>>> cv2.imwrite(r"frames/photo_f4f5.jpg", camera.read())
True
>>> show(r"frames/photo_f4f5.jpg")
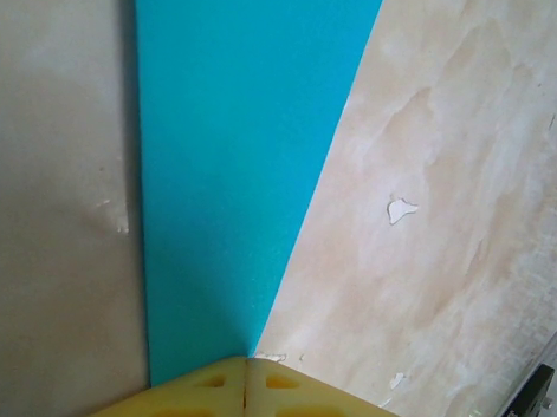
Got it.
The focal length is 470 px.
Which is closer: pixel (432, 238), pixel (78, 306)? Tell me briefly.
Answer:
Pixel (78, 306), by the look of it.
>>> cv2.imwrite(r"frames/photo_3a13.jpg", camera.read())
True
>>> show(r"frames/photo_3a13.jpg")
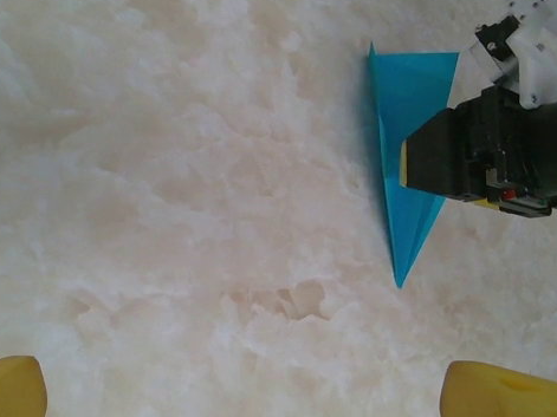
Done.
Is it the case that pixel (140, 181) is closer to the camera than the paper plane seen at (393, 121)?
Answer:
Yes
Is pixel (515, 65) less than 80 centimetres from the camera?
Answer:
Yes
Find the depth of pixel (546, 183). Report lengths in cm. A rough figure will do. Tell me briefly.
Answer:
Maybe 28 centimetres.
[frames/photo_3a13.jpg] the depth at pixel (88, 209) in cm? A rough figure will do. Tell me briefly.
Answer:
Around 25 centimetres.
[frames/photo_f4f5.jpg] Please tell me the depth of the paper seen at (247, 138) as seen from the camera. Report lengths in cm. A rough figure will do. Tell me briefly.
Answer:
Approximately 7 centimetres.
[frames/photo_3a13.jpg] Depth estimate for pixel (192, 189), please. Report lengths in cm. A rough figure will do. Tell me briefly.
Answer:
Its depth is about 29 centimetres.
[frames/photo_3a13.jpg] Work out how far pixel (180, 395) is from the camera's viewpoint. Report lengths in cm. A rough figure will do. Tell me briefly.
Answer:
The depth is 25 centimetres.
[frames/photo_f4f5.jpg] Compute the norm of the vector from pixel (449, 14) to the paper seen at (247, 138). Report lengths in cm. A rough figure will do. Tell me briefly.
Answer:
About 7 centimetres, straight-line.
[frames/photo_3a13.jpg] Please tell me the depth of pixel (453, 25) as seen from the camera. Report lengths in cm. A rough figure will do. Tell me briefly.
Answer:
Maybe 54 centimetres.
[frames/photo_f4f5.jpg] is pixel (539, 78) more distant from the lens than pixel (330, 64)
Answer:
Yes
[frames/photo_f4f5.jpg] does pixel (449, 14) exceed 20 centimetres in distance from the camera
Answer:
No
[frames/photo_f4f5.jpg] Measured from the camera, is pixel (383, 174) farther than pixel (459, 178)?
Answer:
No
